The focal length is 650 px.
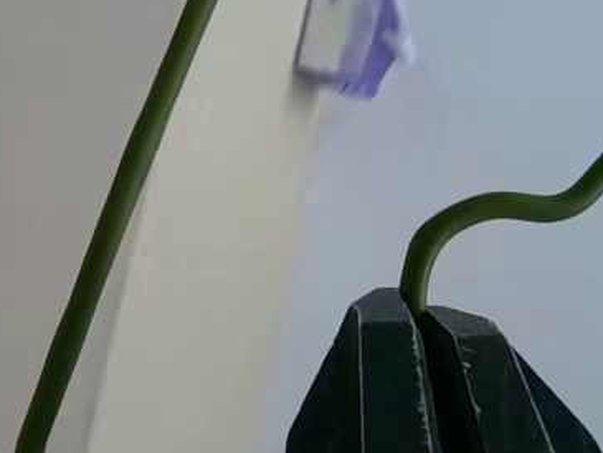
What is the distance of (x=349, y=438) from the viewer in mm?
62

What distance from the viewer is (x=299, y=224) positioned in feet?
2.28

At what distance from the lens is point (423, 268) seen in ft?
0.31

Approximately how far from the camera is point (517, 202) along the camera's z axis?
0.10 m

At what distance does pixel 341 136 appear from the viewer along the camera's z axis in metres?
0.69

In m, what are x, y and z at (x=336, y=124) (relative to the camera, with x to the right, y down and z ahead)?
(0.037, -0.105, 0.689)

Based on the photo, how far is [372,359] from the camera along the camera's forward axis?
0.234 feet

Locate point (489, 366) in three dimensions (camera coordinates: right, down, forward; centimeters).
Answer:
(2.1, 1.5, 7.0)

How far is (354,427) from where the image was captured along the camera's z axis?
63 millimetres

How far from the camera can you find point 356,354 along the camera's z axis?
0.07 meters

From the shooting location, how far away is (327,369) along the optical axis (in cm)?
7.5
